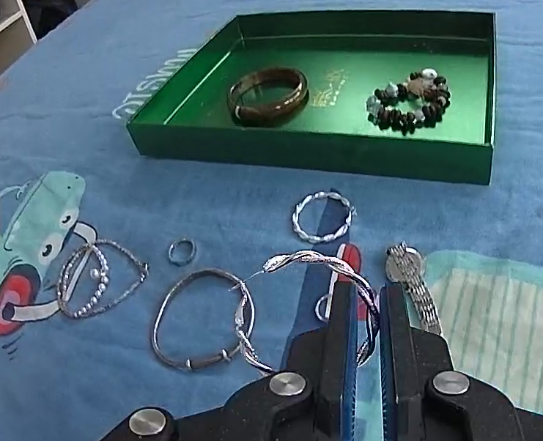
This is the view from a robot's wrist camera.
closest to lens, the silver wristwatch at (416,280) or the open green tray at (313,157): The silver wristwatch.
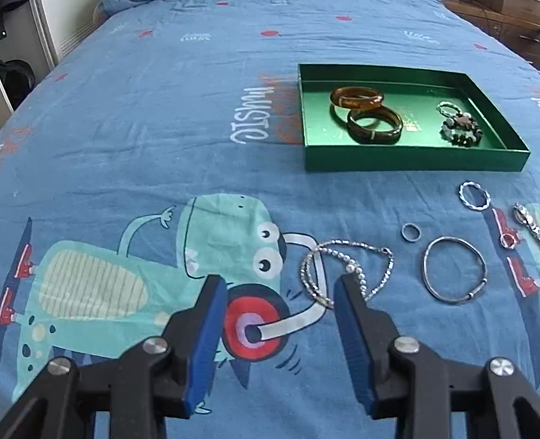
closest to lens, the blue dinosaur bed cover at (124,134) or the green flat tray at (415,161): The green flat tray.
